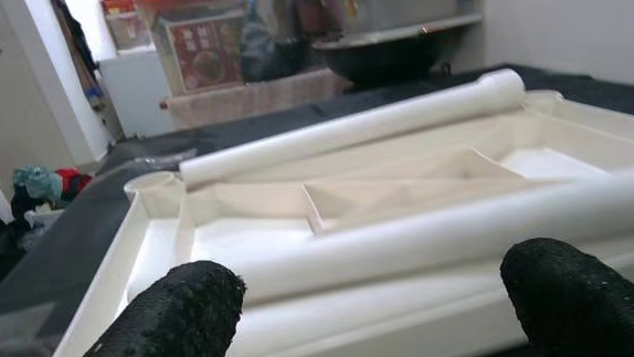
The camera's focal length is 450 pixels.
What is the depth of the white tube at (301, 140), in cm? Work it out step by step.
True span ≈ 39.2 cm
Edge pixels: (180, 171), (522, 85)
Apparent span = sqrt((522 - 180)^2 + (171 - 85)^2) = 353 px
Depth = focal length * true span / apparent span = 450 * 39.2 / 353 = 50.0 cm
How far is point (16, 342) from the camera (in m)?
0.322
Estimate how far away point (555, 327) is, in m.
0.082
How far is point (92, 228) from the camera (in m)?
0.491
